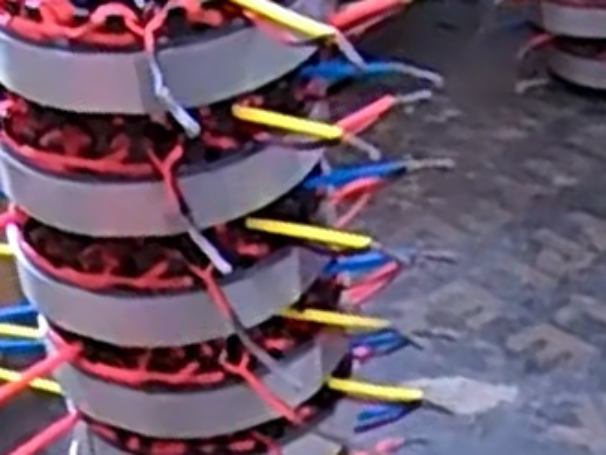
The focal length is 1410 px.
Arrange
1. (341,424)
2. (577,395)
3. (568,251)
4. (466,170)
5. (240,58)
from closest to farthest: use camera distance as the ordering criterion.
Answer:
1. (240,58)
2. (341,424)
3. (577,395)
4. (568,251)
5. (466,170)

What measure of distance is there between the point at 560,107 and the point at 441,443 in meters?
0.269

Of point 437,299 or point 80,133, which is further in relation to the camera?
point 437,299

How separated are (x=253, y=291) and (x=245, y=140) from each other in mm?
41

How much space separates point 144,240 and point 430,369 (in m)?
0.241

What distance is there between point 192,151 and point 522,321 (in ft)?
0.934

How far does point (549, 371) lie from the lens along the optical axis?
561 mm

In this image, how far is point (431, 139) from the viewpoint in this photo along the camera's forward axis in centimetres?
72.1

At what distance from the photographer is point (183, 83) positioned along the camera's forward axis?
317 mm

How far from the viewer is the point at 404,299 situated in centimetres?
60.3

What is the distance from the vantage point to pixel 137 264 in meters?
0.351

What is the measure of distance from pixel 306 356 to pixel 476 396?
18.2 centimetres

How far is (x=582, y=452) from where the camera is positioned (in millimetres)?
520

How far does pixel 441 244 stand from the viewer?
0.640m

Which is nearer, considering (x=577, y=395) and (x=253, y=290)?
(x=253, y=290)

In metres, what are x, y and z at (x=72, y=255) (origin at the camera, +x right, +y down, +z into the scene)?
(-0.059, 0.007, 0.361)

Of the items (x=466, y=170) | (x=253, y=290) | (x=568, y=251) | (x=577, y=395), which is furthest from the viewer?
(x=466, y=170)

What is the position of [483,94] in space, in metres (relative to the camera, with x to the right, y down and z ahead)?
(0.095, -0.070, 0.754)

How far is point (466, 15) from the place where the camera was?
2.818ft

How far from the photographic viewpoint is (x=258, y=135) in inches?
13.43

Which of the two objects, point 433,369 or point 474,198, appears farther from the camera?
point 474,198

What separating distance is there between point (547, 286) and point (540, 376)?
0.059 m

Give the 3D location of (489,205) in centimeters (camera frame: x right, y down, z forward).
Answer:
(8.6, -1.0, 66.5)
